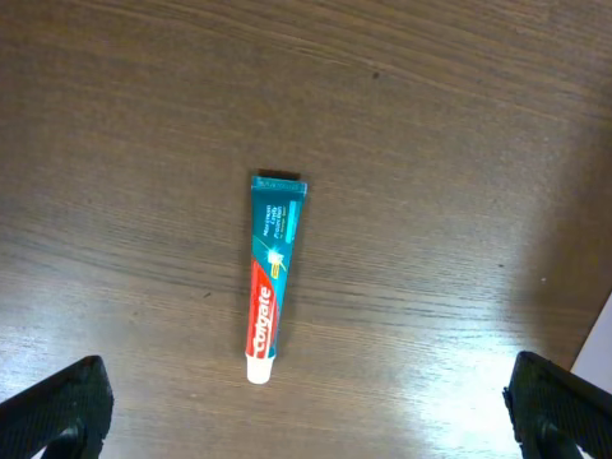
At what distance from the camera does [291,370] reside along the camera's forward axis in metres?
0.315

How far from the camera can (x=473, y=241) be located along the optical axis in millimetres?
287

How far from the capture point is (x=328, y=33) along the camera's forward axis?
0.242 meters

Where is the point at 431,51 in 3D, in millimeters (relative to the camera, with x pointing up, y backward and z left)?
(107, -247, -76)

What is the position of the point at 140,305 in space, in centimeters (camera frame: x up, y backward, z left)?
(-5.3, -29.3, 11.6)

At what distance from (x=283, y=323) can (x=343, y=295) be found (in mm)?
48

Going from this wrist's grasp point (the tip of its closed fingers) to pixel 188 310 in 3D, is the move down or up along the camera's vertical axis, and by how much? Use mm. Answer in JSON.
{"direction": "down", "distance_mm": 24}

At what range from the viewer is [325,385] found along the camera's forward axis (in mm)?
321

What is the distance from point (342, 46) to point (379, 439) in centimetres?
30.1

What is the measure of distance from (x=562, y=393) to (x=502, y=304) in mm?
252

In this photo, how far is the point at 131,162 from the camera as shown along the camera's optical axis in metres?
0.261

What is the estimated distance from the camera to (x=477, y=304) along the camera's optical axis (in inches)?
11.95

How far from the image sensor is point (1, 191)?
264mm

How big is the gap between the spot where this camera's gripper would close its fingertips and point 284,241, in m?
0.174

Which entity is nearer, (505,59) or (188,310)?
(505,59)

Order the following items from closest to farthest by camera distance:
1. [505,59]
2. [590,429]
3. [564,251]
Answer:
[590,429] < [505,59] < [564,251]

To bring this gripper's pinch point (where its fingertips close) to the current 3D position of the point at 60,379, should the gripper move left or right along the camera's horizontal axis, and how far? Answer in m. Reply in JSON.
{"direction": "left", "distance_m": 0.049}

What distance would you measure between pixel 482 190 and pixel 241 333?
0.196 meters

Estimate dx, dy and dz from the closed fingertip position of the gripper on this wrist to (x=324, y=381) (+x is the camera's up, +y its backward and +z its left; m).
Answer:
(-0.084, -0.224, -0.013)

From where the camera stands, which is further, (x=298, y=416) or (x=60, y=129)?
(x=298, y=416)

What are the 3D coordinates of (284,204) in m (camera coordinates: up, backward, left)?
(0.016, -0.262, 0.013)

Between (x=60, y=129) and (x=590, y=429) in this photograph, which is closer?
(x=590, y=429)

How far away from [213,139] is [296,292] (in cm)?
11.8

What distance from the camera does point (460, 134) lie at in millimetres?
263

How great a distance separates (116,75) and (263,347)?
19.5 centimetres

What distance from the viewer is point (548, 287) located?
0.988ft

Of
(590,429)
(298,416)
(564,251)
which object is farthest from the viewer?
(298,416)
